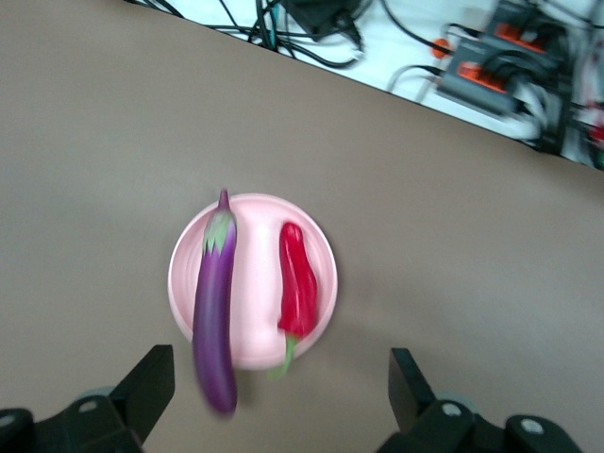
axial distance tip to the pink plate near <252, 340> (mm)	267
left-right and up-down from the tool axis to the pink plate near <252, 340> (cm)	left by 5, then down by 9
